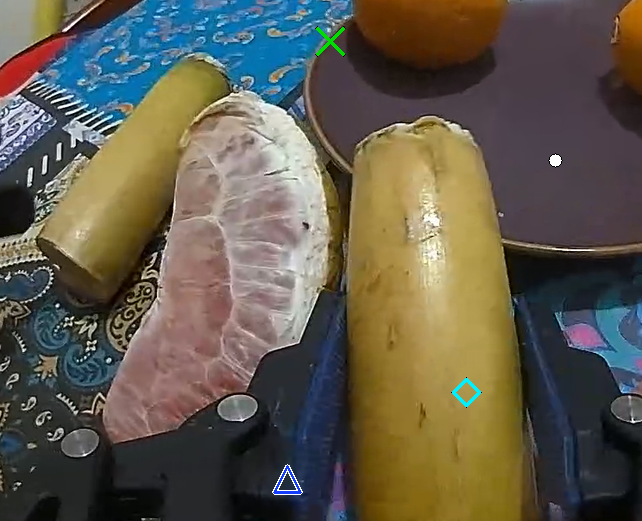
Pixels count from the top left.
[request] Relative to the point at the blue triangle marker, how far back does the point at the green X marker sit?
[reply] approximately 14.8 cm
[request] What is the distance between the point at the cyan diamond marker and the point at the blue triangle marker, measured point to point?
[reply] approximately 3.7 cm
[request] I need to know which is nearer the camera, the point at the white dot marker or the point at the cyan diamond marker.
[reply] the point at the cyan diamond marker
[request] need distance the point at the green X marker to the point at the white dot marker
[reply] approximately 11.2 cm
